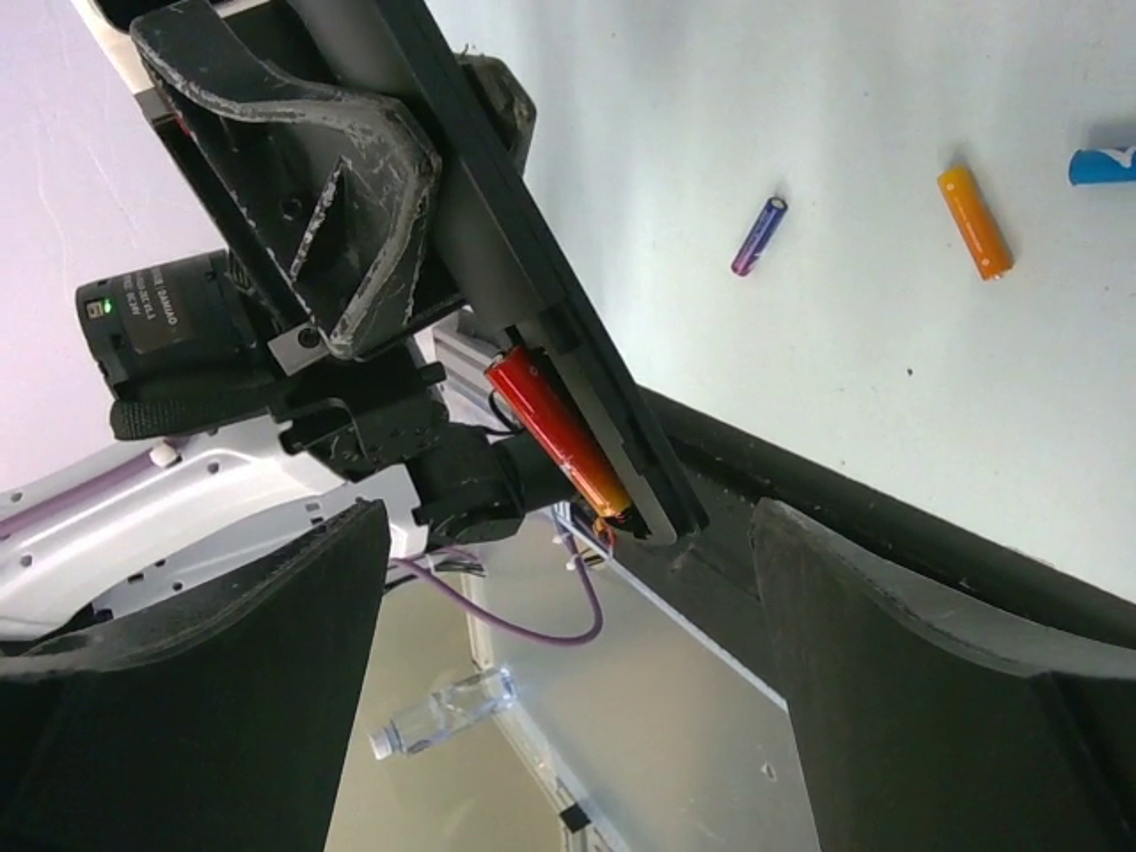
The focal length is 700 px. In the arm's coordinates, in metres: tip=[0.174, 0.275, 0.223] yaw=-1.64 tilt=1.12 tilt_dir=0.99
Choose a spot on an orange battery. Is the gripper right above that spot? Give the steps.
Orange battery: at (980, 231)
Spot straight below the gripper: (600, 499)
Error right in the image ≈ -0.040 m (as if seen from straight overhead; perspective puts the point's pixel right of the landing spot)
Error up in the image ≈ 0.037 m
Image right, in the arm's axes = (cos(yaw), sin(yaw)) = (cos(-1.64), sin(-1.64)) = (-0.069, -0.998)
Image up, in the arm's axes = (-sin(yaw), cos(yaw)) = (0.998, -0.069)
Move = error right * image right + error up * image up = -0.040 * (-0.069, -0.998) + 0.037 * (0.998, -0.069) = (0.040, 0.037) m
Goal = tip + move = (0.174, 0.275) + (0.040, 0.037) = (0.214, 0.312) m
Length of the move = sqrt(0.040^2 + 0.037^2) = 0.054 m
Lined up (within 0.02 m)? 0.054 >= 0.02, so no
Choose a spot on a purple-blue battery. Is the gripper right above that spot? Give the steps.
Purple-blue battery: at (774, 208)
Spot straight below the gripper: (600, 499)
Error right in the image ≈ -0.140 m (as if seen from straight overhead; perspective puts the point's pixel right of the landing spot)
Error up in the image ≈ 0.034 m
Image right, in the arm's axes = (cos(yaw), sin(yaw)) = (cos(-1.64), sin(-1.64)) = (-0.069, -0.998)
Image up, in the arm's axes = (-sin(yaw), cos(yaw)) = (0.998, -0.069)
Move = error right * image right + error up * image up = -0.140 * (-0.069, -0.998) + 0.034 * (0.998, -0.069) = (0.044, 0.137) m
Goal = tip + move = (0.174, 0.275) + (0.044, 0.137) = (0.218, 0.412) m
Length of the move = sqrt(0.044^2 + 0.137^2) = 0.144 m
Lined up (within 0.02 m)? 0.144 >= 0.02, so no
